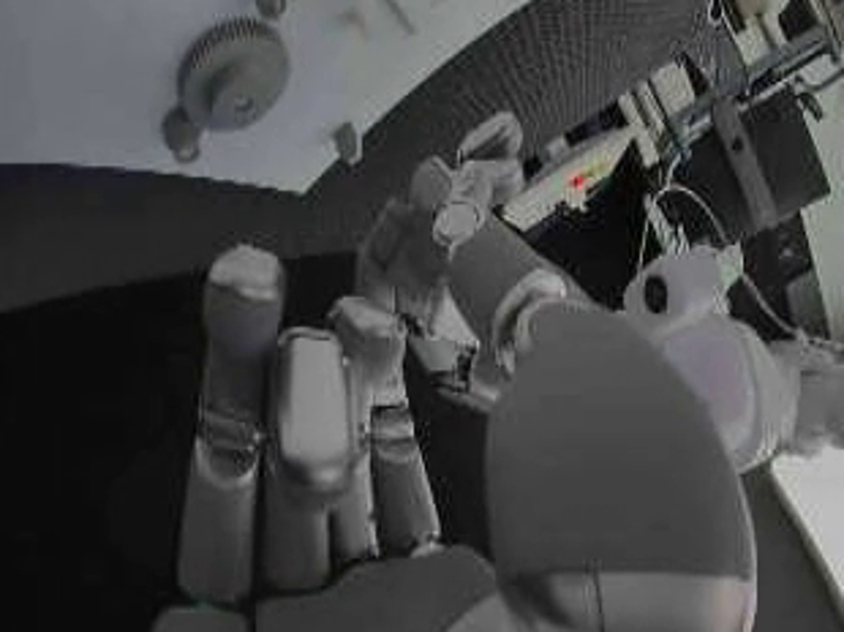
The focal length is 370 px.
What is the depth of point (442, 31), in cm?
22.1
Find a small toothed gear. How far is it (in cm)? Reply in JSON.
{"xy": [235, 69], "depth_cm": 14.2}
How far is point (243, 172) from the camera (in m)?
0.239
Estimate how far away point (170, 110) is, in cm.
15.0
